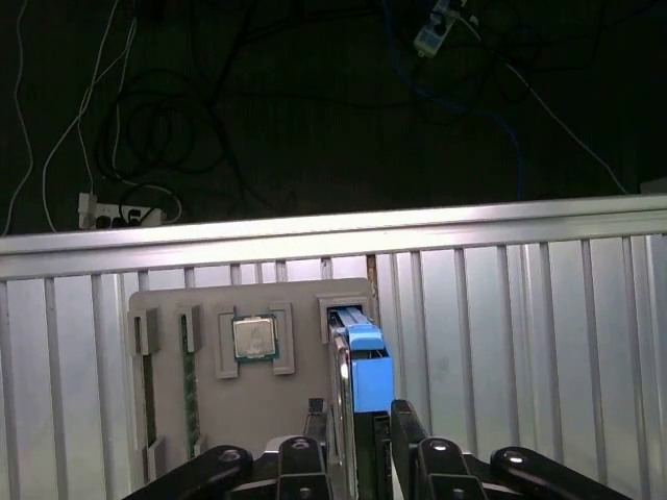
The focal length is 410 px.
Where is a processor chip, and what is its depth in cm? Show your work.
Location: (253, 330)
Edge pixels: (253, 315), (256, 359)
Apparent span = sqrt((256 - 253)^2 + (359 - 315)^2) = 44 px
Actual span: about 3.6 cm
Distance = focal length * actual span / apparent span = 410 * 3.6 / 44 = 33.5 cm
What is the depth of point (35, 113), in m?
1.17
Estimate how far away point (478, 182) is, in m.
1.23
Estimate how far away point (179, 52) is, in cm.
118.2
